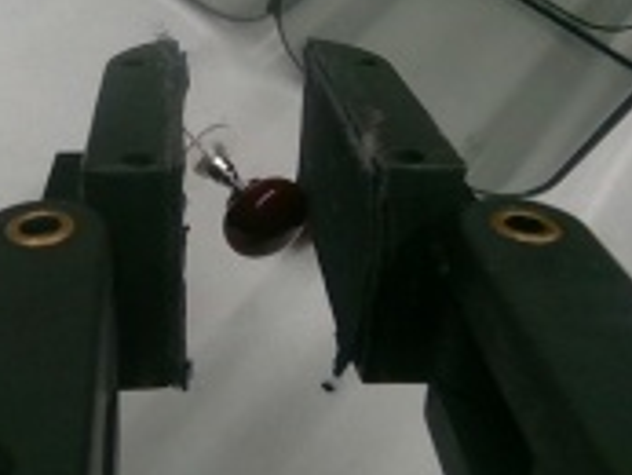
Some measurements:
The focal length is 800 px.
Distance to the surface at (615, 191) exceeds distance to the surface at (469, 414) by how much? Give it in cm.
9.3
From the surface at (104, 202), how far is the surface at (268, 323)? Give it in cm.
6.4
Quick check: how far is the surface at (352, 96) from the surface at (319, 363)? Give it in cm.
5.6
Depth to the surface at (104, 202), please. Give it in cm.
7.5
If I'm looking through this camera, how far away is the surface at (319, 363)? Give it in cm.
13.4
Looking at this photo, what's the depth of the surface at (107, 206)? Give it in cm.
7.5
